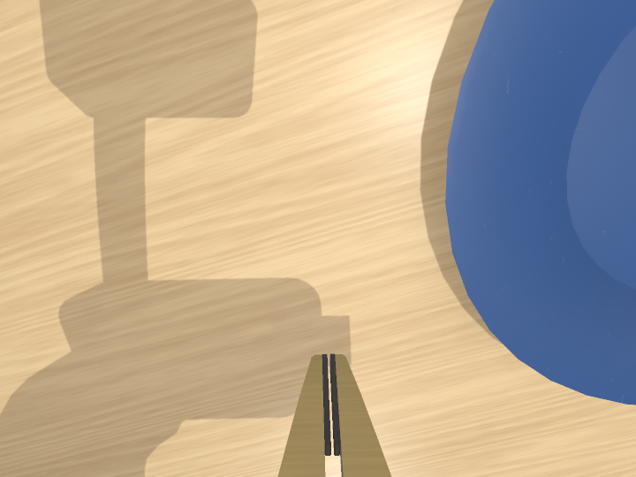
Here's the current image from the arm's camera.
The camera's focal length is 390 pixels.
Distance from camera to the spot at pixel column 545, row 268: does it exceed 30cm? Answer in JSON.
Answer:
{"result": false}
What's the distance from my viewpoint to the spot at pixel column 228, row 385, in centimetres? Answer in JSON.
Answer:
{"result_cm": 17.3}
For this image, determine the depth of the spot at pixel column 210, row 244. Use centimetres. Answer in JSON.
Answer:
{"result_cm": 14.7}
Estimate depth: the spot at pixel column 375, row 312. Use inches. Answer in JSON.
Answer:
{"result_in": 6.3}
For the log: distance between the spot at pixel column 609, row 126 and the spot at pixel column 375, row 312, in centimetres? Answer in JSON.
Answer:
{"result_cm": 10.4}
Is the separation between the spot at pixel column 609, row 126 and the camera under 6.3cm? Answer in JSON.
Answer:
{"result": false}
